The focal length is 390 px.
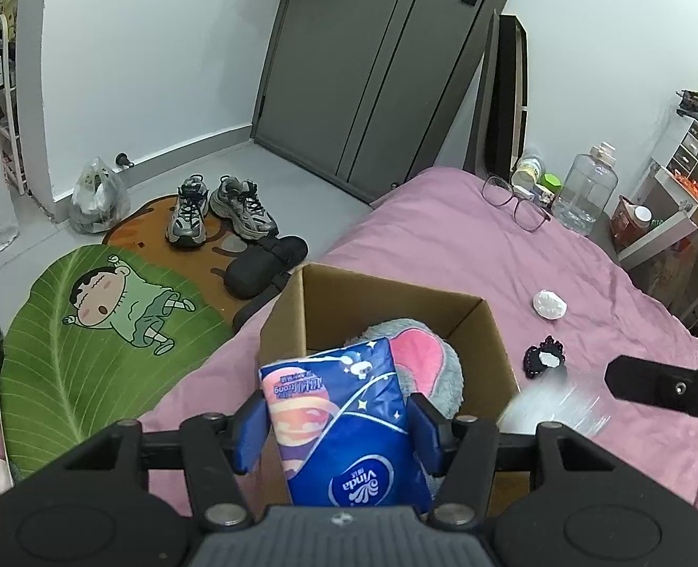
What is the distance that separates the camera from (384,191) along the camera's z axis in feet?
4.731

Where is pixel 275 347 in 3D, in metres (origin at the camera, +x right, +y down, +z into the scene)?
(-0.049, 0.042, 0.251)

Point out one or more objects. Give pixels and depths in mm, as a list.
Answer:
- blue Vinda tissue pack (344,429): 125 mm
- pink ear (423,361): 256 mm
- leaf mat (98,335): 741 mm
- open cardboard box (386,292): 281 mm

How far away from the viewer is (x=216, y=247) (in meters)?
1.059

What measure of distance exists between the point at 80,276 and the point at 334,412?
98.6cm

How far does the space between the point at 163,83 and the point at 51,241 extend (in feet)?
1.974

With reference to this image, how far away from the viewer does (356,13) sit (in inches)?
44.34

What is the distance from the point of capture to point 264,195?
1.348 metres

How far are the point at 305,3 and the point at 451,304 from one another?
4.628 ft

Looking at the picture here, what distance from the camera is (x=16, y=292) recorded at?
0.731 metres

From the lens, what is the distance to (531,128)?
1060mm

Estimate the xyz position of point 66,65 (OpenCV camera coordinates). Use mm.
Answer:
(-725, -585, 694)

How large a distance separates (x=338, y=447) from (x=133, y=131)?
1279 mm

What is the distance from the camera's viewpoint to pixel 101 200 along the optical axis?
898mm

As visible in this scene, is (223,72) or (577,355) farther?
(223,72)

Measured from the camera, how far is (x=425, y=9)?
3.333 ft

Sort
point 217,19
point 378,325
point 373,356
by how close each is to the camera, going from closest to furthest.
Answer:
point 373,356
point 378,325
point 217,19

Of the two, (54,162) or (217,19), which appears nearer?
(54,162)
